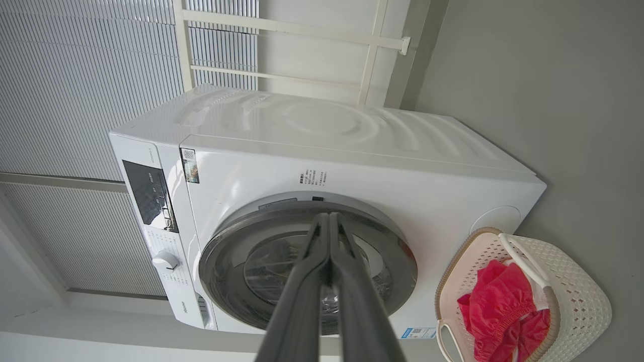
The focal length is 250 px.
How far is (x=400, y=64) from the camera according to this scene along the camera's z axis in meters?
1.10

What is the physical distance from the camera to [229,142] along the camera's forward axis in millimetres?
436

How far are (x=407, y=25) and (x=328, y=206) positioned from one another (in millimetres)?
1036

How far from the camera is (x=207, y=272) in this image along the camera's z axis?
0.50m

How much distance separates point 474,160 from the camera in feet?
1.70

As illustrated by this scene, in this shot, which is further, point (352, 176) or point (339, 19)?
point (339, 19)

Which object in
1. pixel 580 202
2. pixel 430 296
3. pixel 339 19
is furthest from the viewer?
pixel 339 19

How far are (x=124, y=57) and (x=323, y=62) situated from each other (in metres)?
0.94

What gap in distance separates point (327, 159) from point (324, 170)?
0.066ft

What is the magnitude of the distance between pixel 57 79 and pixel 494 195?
1.85 meters

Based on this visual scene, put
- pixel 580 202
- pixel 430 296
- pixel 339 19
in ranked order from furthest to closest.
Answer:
1. pixel 339 19
2. pixel 430 296
3. pixel 580 202

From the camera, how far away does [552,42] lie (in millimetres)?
483

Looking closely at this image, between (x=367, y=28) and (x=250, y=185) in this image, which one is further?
(x=367, y=28)

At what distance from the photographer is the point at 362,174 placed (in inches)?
17.38

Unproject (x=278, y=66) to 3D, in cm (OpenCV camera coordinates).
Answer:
(-19.8, -65.3, 117.9)

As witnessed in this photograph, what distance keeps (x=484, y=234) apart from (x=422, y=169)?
0.20 m

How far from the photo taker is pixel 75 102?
1205 mm

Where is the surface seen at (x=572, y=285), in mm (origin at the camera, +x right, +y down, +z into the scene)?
(375, 124, 349)

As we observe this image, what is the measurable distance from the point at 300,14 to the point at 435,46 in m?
0.60

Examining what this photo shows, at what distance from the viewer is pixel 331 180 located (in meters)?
0.44

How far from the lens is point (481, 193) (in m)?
0.48

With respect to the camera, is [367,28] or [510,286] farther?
[367,28]

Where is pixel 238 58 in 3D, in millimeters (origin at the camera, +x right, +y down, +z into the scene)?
(-373, -657, 1122)
